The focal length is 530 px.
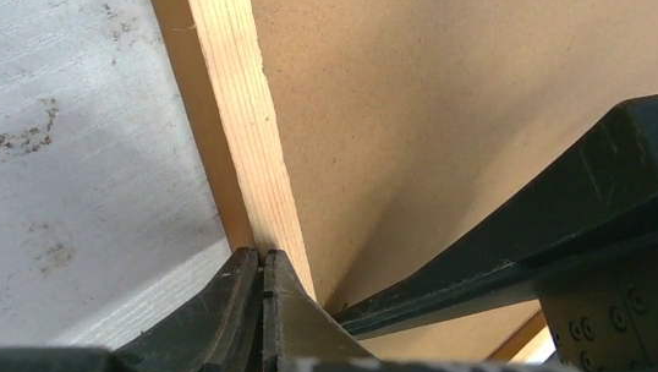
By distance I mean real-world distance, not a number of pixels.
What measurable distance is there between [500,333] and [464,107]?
0.497ft

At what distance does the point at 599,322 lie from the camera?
0.525ft

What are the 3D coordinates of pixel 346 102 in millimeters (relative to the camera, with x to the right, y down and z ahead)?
(5, -25, 160)

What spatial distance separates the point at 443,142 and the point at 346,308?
0.070 metres

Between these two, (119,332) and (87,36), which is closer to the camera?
(87,36)

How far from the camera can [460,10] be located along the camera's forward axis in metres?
0.180

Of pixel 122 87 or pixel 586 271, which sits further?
pixel 586 271

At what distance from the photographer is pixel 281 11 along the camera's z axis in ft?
0.445

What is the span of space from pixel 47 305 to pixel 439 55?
141mm

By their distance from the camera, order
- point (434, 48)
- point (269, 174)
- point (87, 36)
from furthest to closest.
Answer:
1. point (434, 48)
2. point (269, 174)
3. point (87, 36)

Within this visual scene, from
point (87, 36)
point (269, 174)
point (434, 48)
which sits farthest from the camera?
point (434, 48)

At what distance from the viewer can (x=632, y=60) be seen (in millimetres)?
278

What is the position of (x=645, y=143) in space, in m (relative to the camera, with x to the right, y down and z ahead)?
(0.066, -0.009, 0.117)

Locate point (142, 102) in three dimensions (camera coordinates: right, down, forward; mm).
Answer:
(-47, -21, 129)

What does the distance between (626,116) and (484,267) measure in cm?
5.3

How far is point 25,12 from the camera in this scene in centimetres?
10.5

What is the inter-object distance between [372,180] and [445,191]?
43 millimetres

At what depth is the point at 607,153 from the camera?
4.95 inches

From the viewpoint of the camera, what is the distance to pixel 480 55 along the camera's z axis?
195 mm

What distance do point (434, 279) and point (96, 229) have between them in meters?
0.097

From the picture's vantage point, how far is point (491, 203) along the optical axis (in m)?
0.235

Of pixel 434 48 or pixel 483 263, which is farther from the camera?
pixel 434 48

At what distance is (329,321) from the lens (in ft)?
0.299
